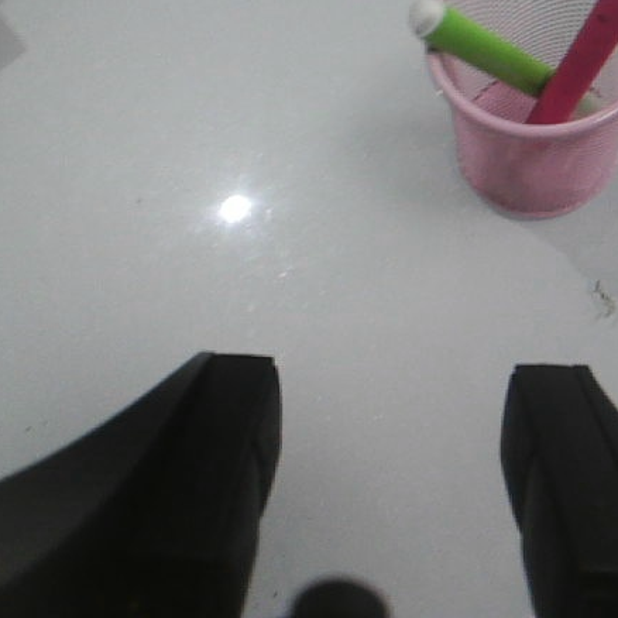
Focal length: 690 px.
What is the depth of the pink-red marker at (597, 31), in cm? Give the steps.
Real span ≈ 1.5 cm
Edge pixels: (584, 23), (617, 44)
Apparent span = √((617 − 584)² + (44 − 23)²) = 39 px
Depth = focal length × real span / apparent span = 690 × 1.5 / 39 = 26.5 cm
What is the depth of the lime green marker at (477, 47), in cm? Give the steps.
Real span ≈ 1.5 cm
Edge pixels: (468, 63), (488, 29)
Apparent span = √((488 − 468)² + (63 − 29)²) = 39 px
Depth = focal length × real span / apparent span = 690 × 1.5 / 39 = 26.5 cm
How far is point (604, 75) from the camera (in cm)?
30.1
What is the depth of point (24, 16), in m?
0.439
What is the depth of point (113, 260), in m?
0.377
